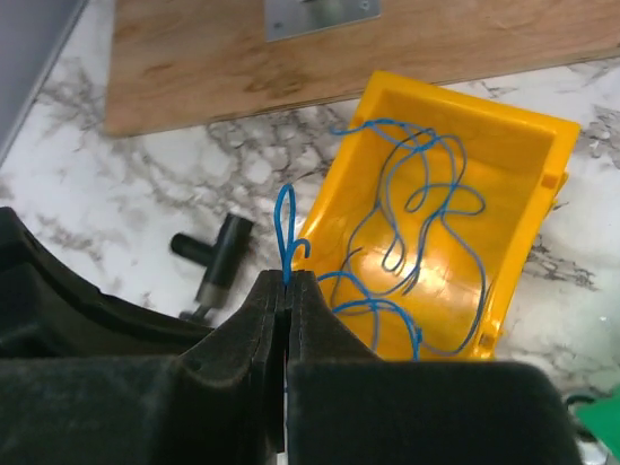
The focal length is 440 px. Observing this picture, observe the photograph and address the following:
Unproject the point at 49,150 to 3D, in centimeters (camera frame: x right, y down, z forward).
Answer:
(-27.2, -8.5, 45.6)

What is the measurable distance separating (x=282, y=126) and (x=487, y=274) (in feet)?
0.651

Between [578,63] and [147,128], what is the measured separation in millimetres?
354

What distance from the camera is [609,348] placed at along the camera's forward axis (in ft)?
0.888

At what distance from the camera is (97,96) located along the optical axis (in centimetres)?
44.8

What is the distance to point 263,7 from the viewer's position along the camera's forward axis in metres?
0.385

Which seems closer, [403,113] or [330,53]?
[403,113]

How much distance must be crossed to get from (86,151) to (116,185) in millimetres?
58

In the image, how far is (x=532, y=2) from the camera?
312 mm

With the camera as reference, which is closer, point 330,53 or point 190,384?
point 190,384

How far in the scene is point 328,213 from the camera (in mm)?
273

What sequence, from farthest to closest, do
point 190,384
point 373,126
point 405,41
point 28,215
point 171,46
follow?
point 28,215 > point 171,46 > point 405,41 > point 373,126 > point 190,384

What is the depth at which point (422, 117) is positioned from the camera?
0.281m

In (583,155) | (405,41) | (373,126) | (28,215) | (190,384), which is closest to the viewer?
(190,384)

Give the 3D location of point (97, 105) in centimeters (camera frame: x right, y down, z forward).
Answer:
(-21.7, -12.9, 44.5)

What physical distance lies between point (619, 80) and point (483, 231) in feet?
0.449

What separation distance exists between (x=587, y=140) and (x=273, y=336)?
0.968 feet

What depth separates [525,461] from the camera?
0.030 m

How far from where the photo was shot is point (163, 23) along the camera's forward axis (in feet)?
1.376

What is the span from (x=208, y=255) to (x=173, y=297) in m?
0.057

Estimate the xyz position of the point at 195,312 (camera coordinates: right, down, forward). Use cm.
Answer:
(-8.9, 6.2, 34.5)

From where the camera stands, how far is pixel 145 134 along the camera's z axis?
0.418 metres

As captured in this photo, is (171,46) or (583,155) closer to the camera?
(583,155)
